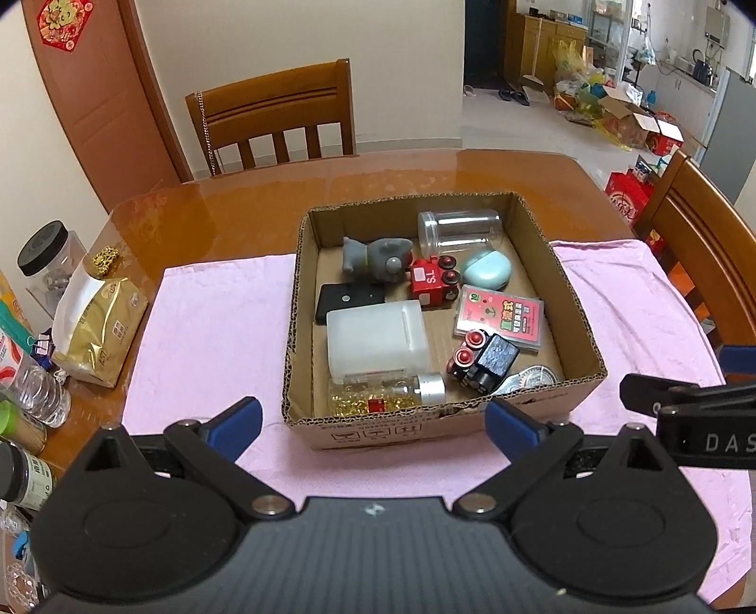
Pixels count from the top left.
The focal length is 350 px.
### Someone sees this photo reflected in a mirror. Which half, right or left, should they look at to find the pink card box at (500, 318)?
left

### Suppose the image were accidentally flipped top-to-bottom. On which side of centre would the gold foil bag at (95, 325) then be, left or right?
left

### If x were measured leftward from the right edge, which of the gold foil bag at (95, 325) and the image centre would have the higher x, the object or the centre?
the object

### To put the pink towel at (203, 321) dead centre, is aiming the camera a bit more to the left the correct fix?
yes

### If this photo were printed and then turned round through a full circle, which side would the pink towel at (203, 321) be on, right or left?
left

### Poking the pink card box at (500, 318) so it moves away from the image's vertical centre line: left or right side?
left

